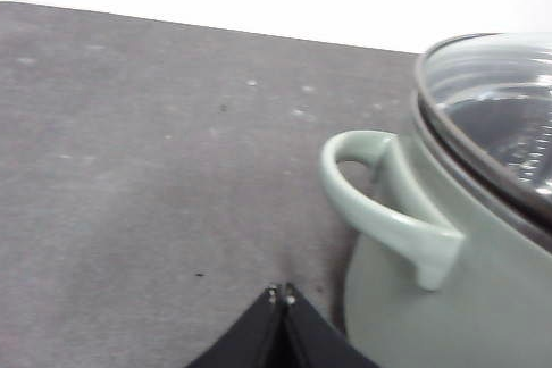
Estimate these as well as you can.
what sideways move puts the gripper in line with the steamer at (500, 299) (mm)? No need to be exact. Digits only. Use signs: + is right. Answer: +70
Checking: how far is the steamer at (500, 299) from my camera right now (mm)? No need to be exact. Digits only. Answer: 165
